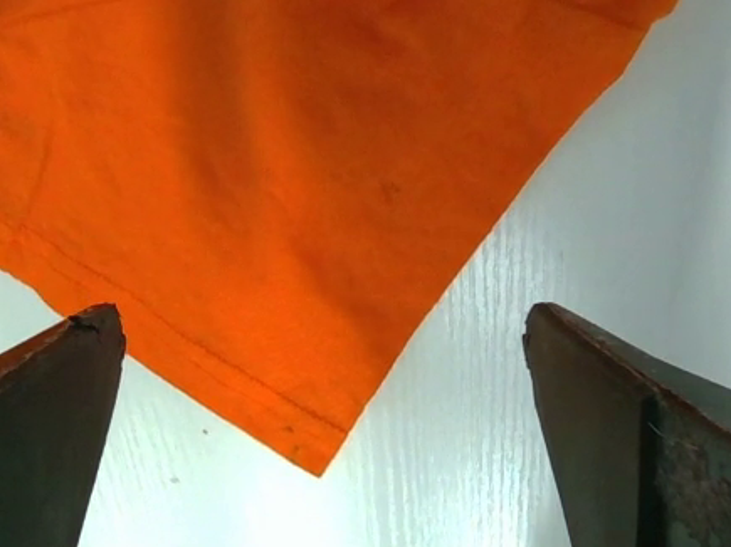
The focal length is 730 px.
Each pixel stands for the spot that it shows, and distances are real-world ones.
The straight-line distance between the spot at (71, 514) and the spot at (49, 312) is 152 mm.
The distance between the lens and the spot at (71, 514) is 120 mm.
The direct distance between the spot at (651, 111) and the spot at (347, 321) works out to 110 mm.
